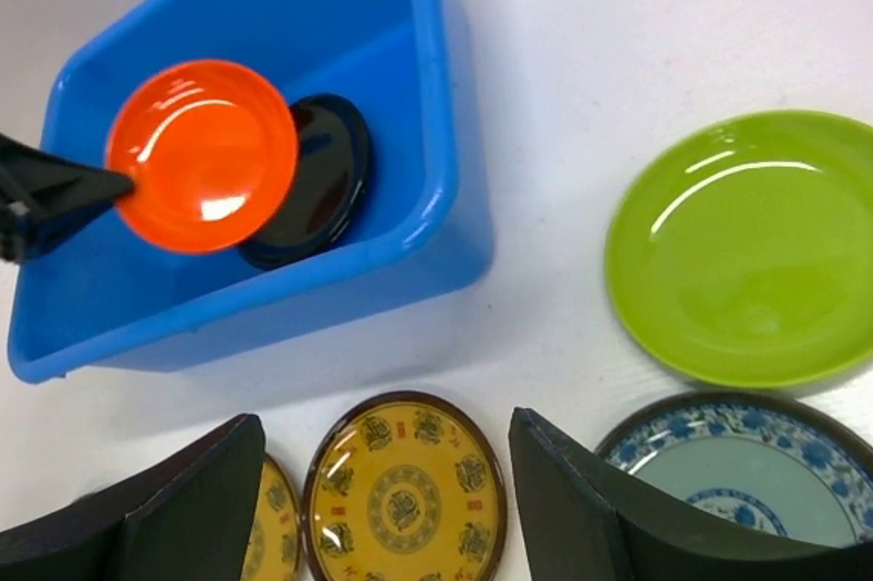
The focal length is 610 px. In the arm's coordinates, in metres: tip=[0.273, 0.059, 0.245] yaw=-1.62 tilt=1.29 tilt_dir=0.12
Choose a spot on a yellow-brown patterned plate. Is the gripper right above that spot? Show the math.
Yellow-brown patterned plate: pixel (405, 493)
Going straight down, the gripper lands at: (613, 503)
Gap right in the picture ≈ -0.129 m
Gap up in the picture ≈ 0.016 m
Picture right, in the arm's axes = (cos(yaw), sin(yaw)) = (cos(-1.62), sin(-1.62)) = (-0.049, -0.999)
Picture up, in the arm's axes = (-sin(yaw), cos(yaw)) = (0.999, -0.049)
Move = gap right * picture right + gap up * picture up = -0.129 * (-0.049, -0.999) + 0.016 * (0.999, -0.049) = (0.022, 0.128) m
Target = tip + move = (0.273, 0.059) + (0.022, 0.128) = (0.295, 0.187) m
Length of the move = sqrt(0.022^2 + 0.128^2) = 0.130 m
Lined up (within 0.02 m)? 0.130 >= 0.02, so no
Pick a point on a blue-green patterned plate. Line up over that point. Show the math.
Blue-green patterned plate: pixel (768, 464)
Going straight down, the gripper lands at: (613, 503)
Gap right in the picture ≈ 0.075 m
Gap up in the picture ≈ 0.013 m
Picture right, in the arm's axes = (cos(yaw), sin(yaw)) = (cos(-1.62), sin(-1.62)) = (-0.049, -0.999)
Picture up, in the arm's axes = (-sin(yaw), cos(yaw)) = (0.999, -0.049)
Move = gap right * picture right + gap up * picture up = 0.075 * (-0.049, -0.999) + 0.013 * (0.999, -0.049) = (0.009, -0.076) m
Target = tip + move = (0.273, 0.059) + (0.009, -0.076) = (0.282, -0.017) m
Length of the move = sqrt(0.009^2 + (-0.076)^2) = 0.077 m
Lined up before moving (within 0.02 m)? 0.077 >= 0.02, so no
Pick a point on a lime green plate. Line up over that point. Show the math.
Lime green plate: pixel (751, 237)
Going straight down, the gripper lands at: (613, 503)
Gap right in the picture ≈ 0.092 m
Gap up in the picture ≈ 0.129 m
Picture right, in the arm's axes = (cos(yaw), sin(yaw)) = (cos(-1.62), sin(-1.62)) = (-0.049, -0.999)
Picture up, in the arm's axes = (-sin(yaw), cos(yaw)) = (0.999, -0.049)
Move = gap right * picture right + gap up * picture up = 0.092 * (-0.049, -0.999) + 0.129 * (0.999, -0.049) = (0.124, -0.098) m
Target = tip + move = (0.273, 0.059) + (0.124, -0.098) = (0.397, -0.039) m
Length of the move = sqrt(0.124^2 + (-0.098)^2) = 0.158 m
Lined up before moving (within 0.02 m)? 0.158 >= 0.02, so no
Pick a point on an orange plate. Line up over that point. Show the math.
Orange plate: pixel (205, 138)
Going straight down, the gripper lands at: (613, 503)
Gap right in the picture ≈ -0.241 m
Gap up in the picture ≈ 0.277 m
Picture right, in the arm's axes = (cos(yaw), sin(yaw)) = (cos(-1.62), sin(-1.62)) = (-0.049, -0.999)
Picture up, in the arm's axes = (-sin(yaw), cos(yaw)) = (0.999, -0.049)
Move = gap right * picture right + gap up * picture up = -0.241 * (-0.049, -0.999) + 0.277 * (0.999, -0.049) = (0.289, 0.227) m
Target = tip + move = (0.273, 0.059) + (0.289, 0.227) = (0.562, 0.286) m
Length of the move = sqrt(0.289^2 + 0.227^2) = 0.367 m
Lined up before moving (within 0.02 m)? 0.367 >= 0.02, so no
